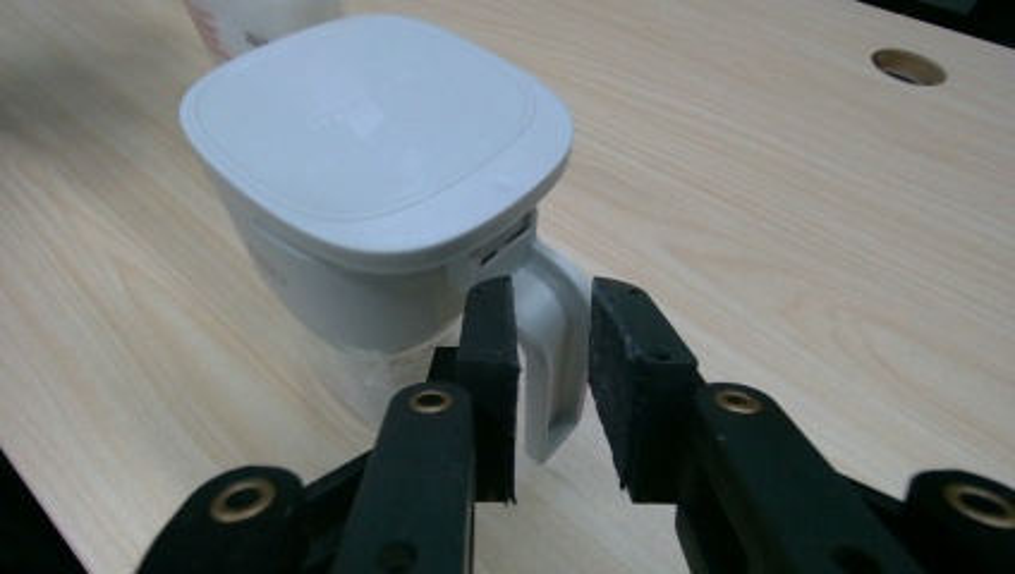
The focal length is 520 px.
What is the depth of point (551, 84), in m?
0.335
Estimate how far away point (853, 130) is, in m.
0.321
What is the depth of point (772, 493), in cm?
5.3
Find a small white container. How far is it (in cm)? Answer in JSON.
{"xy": [381, 139], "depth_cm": 11.7}
